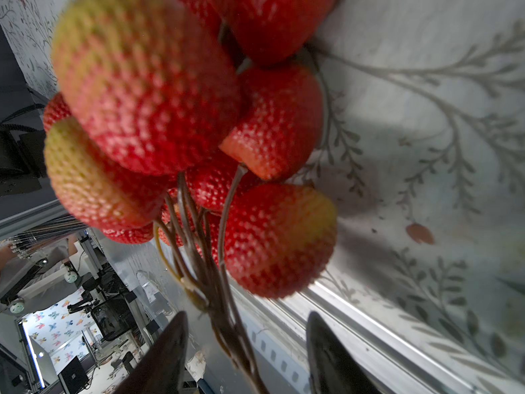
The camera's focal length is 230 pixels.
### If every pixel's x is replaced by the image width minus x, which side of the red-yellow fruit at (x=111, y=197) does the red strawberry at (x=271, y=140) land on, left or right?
left

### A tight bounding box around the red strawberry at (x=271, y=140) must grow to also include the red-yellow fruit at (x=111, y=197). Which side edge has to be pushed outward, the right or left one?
left

